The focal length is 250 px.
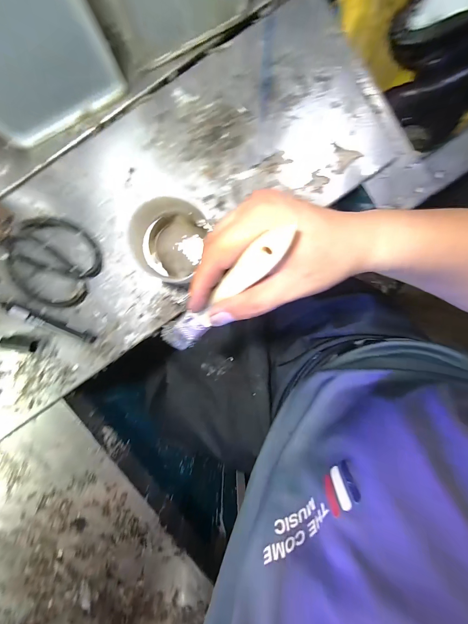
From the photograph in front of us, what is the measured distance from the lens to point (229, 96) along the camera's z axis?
1.008 ft

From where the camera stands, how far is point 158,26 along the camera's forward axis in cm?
26.1

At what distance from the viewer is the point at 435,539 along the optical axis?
14.4cm

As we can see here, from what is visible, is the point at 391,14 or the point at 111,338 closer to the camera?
the point at 111,338

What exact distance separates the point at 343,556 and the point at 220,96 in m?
0.471

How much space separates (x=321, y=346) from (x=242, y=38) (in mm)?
447

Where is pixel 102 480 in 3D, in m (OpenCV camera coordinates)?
(-0.179, 0.230, 0.359)

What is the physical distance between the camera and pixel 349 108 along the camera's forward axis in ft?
1.037

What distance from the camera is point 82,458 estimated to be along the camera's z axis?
35.1 centimetres

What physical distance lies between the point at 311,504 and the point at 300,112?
44.4 cm

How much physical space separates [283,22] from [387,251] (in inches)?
13.66

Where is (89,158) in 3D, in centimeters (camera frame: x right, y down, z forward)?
(-17.7, -19.1, 31.2)

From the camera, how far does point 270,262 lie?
0.488 feet

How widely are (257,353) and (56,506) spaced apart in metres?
0.357

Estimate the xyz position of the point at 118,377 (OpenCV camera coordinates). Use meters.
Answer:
(-0.216, 0.121, 0.485)

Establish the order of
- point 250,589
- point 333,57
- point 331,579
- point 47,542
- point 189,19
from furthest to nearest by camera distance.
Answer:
point 47,542 → point 333,57 → point 189,19 → point 250,589 → point 331,579

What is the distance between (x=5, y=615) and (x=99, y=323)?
43.6 centimetres

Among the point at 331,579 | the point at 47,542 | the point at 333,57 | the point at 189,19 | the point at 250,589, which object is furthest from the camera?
the point at 47,542

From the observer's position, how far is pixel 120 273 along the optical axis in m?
0.324

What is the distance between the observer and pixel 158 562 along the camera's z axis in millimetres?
382

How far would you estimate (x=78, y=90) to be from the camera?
281 millimetres

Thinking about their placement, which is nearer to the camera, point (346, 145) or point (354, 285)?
point (346, 145)

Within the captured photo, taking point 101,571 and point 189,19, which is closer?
point 189,19
